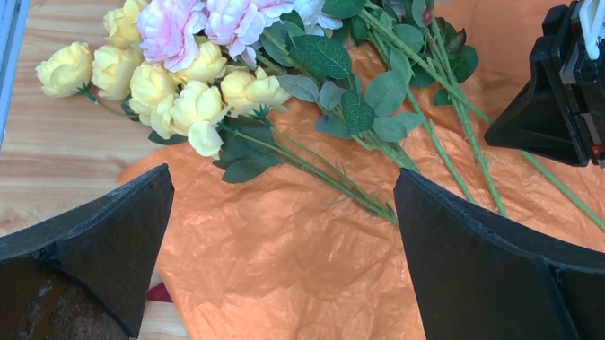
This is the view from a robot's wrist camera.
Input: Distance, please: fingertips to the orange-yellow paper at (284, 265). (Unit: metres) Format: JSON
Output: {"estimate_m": 0.202}
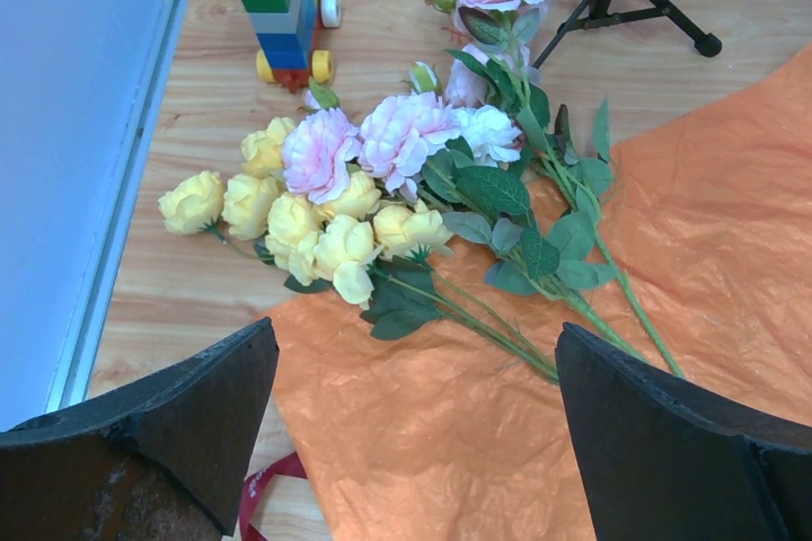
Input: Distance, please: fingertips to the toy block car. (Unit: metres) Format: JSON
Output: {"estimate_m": 0.336}
